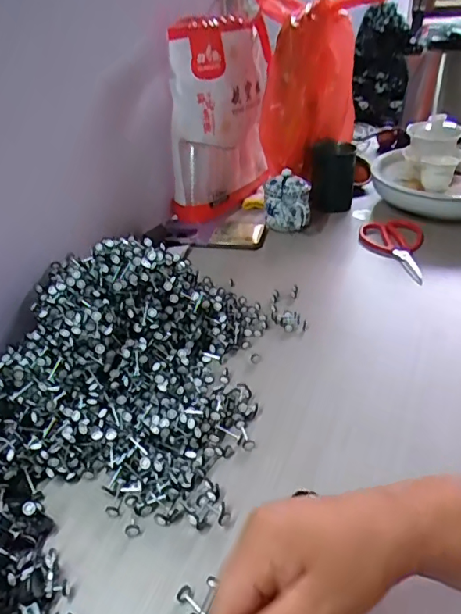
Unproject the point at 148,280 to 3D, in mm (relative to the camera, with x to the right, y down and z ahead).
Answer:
(-83, -26, 526)

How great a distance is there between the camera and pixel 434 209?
78.9 centimetres

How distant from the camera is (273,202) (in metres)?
0.786

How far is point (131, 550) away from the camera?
386 millimetres

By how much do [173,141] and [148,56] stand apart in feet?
0.401

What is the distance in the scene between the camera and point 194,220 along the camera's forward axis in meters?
0.819

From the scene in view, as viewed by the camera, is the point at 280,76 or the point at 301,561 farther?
the point at 280,76

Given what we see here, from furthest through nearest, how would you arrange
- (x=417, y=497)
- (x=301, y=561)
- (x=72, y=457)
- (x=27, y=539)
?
(x=72, y=457) → (x=27, y=539) → (x=417, y=497) → (x=301, y=561)

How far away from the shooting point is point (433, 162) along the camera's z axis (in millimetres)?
801

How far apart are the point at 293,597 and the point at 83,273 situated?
0.373 m

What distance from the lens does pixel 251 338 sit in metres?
0.593

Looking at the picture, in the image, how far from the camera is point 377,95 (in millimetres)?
1320

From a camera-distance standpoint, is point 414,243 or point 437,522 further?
point 414,243

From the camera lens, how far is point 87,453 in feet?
1.477

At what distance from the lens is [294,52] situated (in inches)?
29.40

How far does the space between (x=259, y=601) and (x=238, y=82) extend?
725mm

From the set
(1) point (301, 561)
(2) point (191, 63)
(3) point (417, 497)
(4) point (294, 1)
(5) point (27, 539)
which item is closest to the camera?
(1) point (301, 561)

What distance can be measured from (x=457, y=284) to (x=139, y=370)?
1.390ft

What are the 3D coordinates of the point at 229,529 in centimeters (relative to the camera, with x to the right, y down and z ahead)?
(-0.1, 16.9, 39.7)

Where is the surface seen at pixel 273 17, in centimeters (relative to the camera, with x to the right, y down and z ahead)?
(7.1, -48.7, 87.6)

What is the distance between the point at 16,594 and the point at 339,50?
0.761 m

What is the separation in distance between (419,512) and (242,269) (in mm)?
485

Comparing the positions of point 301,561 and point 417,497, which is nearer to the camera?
point 301,561
